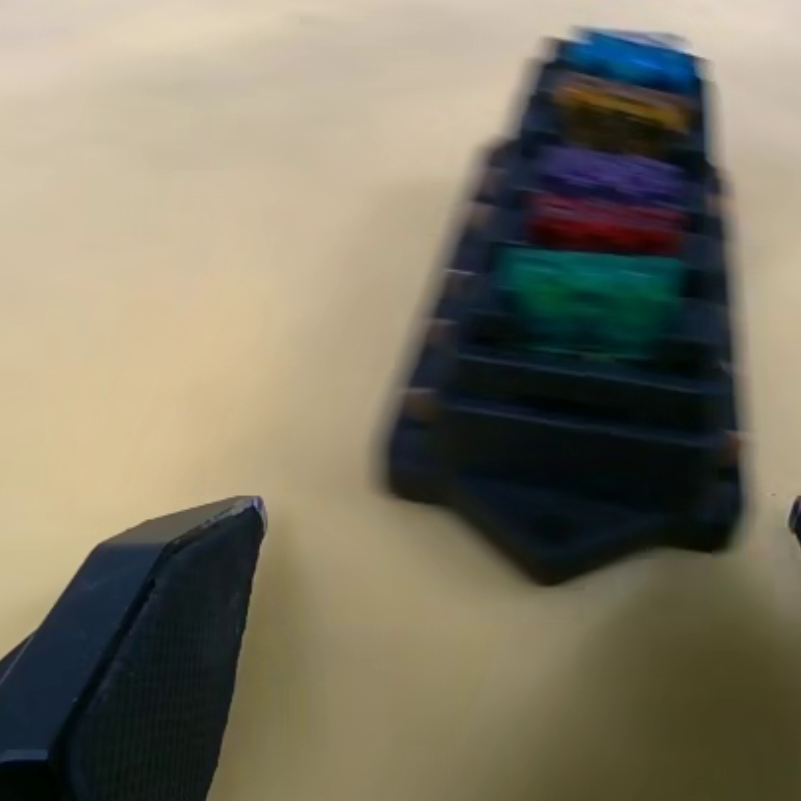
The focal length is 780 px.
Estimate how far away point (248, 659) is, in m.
0.098
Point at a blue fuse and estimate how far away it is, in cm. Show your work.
Position in the image: (659, 66)
Edge pixels: (570, 47), (694, 65)
Size in the image = √((694 − 570)² + (65 − 47)²) = 125 px
True size ≈ 2.4 cm
Depth = focal length × true size ÷ size in the image = 780 × 2.4 ÷ 125 = 15.0 cm
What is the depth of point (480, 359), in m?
0.102
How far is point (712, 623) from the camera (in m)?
0.104
